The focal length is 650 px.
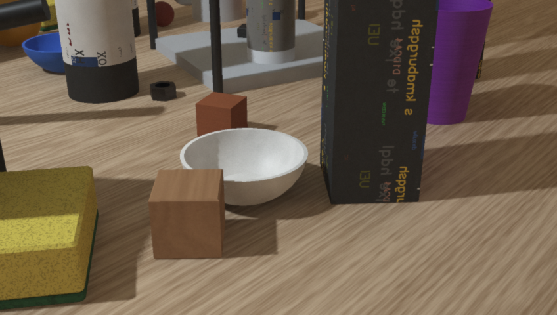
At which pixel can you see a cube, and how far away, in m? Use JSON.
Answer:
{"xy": [187, 214], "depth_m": 0.407}

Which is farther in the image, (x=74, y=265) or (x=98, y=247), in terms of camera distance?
(x=98, y=247)

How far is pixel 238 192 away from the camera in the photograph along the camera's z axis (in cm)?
45.4

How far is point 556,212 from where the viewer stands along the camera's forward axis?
0.48 metres

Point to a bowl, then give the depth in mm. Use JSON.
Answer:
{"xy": [248, 162], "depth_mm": 530}

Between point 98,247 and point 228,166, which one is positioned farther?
point 228,166

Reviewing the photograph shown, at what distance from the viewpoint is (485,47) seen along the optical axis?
878mm

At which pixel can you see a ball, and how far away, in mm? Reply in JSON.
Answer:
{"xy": [163, 14], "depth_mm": 961}

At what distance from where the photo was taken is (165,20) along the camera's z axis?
96.6 centimetres

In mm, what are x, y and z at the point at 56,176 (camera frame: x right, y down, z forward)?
(-150, 13, 440)

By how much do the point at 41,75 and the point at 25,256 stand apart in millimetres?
456

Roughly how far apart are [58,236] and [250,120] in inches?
11.71

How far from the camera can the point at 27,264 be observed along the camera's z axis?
36.5 centimetres

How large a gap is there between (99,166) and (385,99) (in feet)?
0.81

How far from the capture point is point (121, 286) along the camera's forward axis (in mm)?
395

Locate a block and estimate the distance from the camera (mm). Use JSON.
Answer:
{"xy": [221, 113], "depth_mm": 577}

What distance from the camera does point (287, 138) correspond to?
0.52 m

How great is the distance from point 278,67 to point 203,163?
264mm

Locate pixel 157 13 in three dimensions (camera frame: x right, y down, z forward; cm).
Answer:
(-17.8, -21.2, 96.0)

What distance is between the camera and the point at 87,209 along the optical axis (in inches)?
16.33

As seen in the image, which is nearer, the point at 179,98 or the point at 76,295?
the point at 76,295
